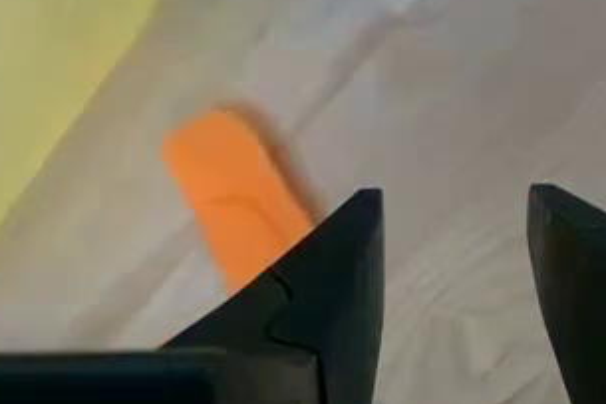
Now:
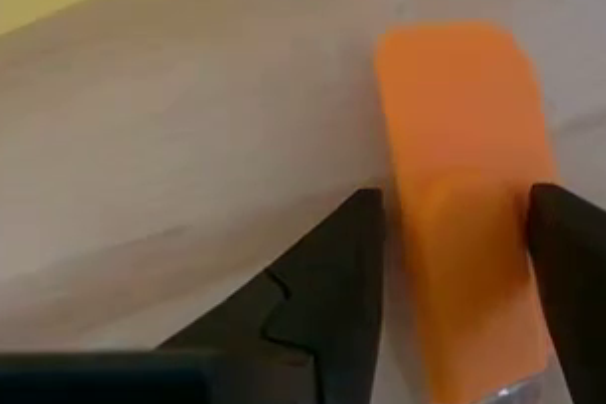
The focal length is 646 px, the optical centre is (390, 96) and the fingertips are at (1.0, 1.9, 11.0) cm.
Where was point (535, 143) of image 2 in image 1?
[261, 171]
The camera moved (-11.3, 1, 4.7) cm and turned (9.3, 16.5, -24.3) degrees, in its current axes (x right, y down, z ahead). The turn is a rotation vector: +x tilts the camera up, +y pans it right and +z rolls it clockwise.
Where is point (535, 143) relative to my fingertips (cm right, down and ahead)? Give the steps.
Match in image 1: (261, 171)
Lens distortion: small
Without the rotation = (261, 171) rotated by (-9.3, -16.5, 24.3) degrees = (1, 180)
Parallax in x = 1 - 535 = -534 px
Pixels from centre = 1 - 390 = -389 px
Depth = (focal length × move right - pixels from centre × move ahead) / parallax = (646 × (-11.3) - (-389) × 4.7) / (-534) = (-7299.8 - (-1828.3)) / (-534) = -5471.5 / (-534) = 10.2 cm
Right of the camera = (x - centre x) × depth / focal length = (535 - 390) × 10.2 / 646 = 2.3 cm
Down from the camera = (y - centre y) × depth / focal length = (143 - 96) × 10.2 / 646 = 0.7 cm
Offset = (right, down, depth) - fingertips = (2.3, 0.7, 10.2) - (1.0, 1.9, 11.0) = (1.3, -1.2, -0.8) cm
Is that point where the fingertips would close? maybe
